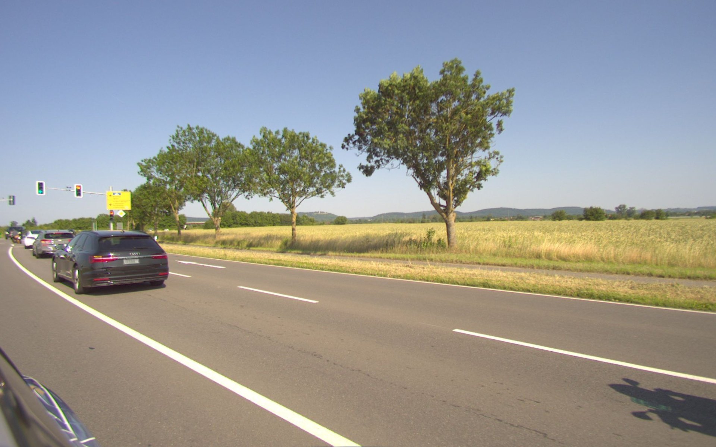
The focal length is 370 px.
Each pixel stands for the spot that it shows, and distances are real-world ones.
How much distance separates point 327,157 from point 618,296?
2257cm

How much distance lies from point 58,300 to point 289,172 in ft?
65.0

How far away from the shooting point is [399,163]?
21837 mm

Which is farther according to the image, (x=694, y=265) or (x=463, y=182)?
(x=463, y=182)

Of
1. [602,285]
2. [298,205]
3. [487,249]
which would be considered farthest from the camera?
[298,205]

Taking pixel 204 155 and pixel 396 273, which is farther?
pixel 204 155

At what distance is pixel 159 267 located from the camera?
27.6 feet

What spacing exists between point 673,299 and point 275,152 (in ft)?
79.4

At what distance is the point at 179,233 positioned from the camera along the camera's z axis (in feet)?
169

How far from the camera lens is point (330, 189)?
29351 mm

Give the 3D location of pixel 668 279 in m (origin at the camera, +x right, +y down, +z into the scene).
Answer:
(9.66, 1.69, 11.37)

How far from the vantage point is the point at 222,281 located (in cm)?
1065

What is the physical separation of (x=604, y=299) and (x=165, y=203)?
6449 centimetres

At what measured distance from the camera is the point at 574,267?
14001 millimetres

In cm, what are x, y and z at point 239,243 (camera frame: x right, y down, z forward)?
(-1073, 199, 3531)

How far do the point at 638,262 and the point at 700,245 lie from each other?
2833mm

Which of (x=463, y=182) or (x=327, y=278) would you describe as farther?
(x=463, y=182)

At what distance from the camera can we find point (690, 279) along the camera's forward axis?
1126 cm

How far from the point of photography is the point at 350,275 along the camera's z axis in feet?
39.5

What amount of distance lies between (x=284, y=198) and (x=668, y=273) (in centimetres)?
2378

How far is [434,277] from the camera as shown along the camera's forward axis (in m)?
10.9

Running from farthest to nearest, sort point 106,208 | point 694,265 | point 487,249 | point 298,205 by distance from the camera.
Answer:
point 106,208, point 298,205, point 487,249, point 694,265

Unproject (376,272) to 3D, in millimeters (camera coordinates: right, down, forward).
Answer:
(786, 1594, 12076)
